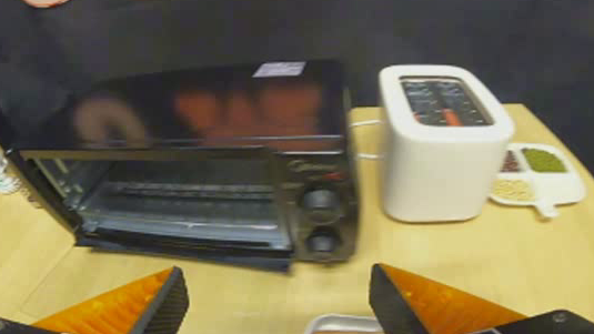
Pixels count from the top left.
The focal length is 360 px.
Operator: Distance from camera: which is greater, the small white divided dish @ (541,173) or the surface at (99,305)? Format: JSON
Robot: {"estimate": "small white divided dish @ (541,173)"}
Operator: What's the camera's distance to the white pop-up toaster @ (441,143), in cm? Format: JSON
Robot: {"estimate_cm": 31.8}
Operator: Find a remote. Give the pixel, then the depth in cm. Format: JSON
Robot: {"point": null, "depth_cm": null}
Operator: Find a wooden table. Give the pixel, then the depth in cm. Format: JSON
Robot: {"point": [546, 257], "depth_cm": 33.3}
